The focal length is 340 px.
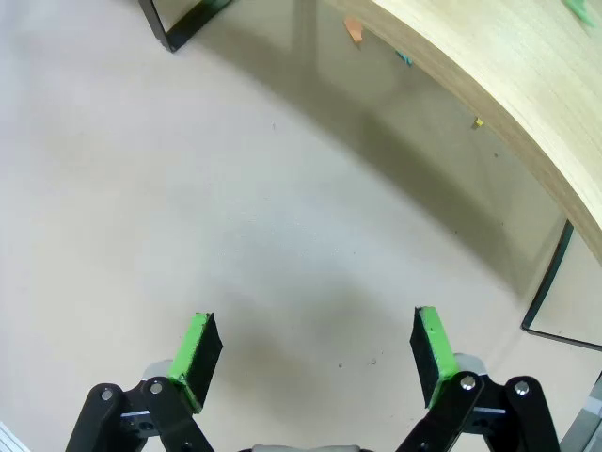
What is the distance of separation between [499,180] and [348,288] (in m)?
0.167

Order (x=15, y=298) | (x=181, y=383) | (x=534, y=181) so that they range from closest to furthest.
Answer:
1. (x=181, y=383)
2. (x=15, y=298)
3. (x=534, y=181)

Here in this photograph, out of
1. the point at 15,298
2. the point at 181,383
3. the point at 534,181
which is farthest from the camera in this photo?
the point at 534,181

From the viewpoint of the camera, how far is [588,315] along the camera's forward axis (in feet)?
0.873

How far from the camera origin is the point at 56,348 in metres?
0.218

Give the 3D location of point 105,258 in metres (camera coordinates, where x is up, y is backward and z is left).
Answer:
(-0.020, -0.228, 0.149)

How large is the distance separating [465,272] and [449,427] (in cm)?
21.0

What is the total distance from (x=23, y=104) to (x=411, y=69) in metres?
0.362

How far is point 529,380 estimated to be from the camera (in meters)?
0.079

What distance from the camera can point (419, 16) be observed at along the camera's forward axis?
0.309 ft

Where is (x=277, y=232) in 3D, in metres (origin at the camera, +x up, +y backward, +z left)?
(0.000, -0.242, 0.017)

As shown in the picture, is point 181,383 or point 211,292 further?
point 211,292

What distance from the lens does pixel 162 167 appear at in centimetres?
23.7

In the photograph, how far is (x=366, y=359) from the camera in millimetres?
242

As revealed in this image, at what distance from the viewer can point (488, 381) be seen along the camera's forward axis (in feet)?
0.289

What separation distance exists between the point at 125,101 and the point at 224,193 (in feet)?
0.386

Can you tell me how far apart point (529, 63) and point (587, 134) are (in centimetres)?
3.8

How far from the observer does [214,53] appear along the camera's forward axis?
247mm

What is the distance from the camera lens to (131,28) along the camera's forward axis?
0.791 feet

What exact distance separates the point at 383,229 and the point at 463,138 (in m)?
0.111

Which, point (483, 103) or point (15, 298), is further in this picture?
point (15, 298)

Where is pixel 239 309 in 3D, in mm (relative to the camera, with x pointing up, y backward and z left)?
(-55, -236, 44)

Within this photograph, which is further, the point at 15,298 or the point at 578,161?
the point at 15,298
